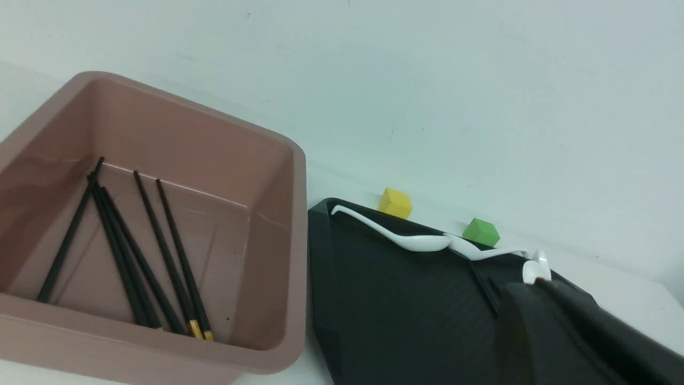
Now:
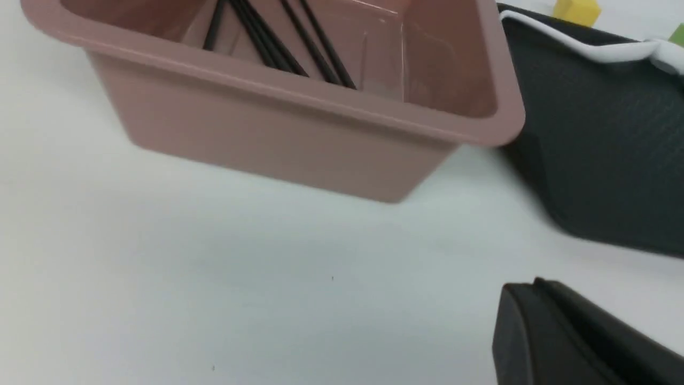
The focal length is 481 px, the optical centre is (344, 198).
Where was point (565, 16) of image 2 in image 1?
[386, 210]
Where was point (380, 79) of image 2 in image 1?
[222, 272]
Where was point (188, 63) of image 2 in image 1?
[28, 321]
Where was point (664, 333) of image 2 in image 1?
out of view
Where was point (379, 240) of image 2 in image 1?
out of view
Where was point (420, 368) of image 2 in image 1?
out of view
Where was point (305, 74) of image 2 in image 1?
[153, 272]
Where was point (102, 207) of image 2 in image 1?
out of view
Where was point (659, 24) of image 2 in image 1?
[466, 208]
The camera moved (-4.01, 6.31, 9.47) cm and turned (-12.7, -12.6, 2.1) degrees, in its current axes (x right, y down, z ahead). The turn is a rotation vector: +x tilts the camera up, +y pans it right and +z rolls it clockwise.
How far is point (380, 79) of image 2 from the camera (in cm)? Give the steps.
Same point in image 1: (222, 272)
Lens distortion: small
Without the rotation = (222, 272) rotated by (12.7, 12.6, -2.1) degrees = (332, 166)
Parallax in y = 166 - 79 = 87 px
Pixels from centre = 166 - 198 = -32 px
Depth = (focal length * move down - pixels from centre * move ahead) / parallax = (481 * 6.31 - (-32) * 9.47) / 87 = (3035.11 - (-303.04)) / 87 = 3338.15 / 87 = 38.4 cm
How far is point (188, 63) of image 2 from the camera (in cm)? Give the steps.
Same point in image 1: (28, 321)
Lens distortion: small
Without the rotation = (28, 321) rotated by (12.7, 12.6, -2.1) degrees = (171, 213)
Parallax in y = 213 - 63 = 150 px
Pixels from centre = 213 - 198 = 15 px
Depth = (focal length * move down - pixels from centre * move ahead) / parallax = (481 * 6.31 - 15 * 9.47) / 150 = (3035.11 - 142.05) / 150 = 2893.06 / 150 = 19.3 cm
